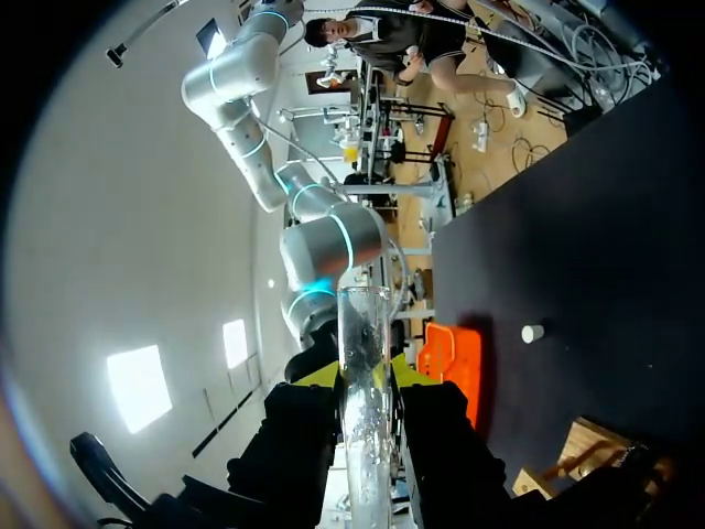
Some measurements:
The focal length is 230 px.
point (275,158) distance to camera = 4474 millimetres
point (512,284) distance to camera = 303 millimetres
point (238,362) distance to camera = 2782 millimetres
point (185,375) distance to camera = 1640 millimetres
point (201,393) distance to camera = 1797 millimetres
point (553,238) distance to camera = 211 millimetres
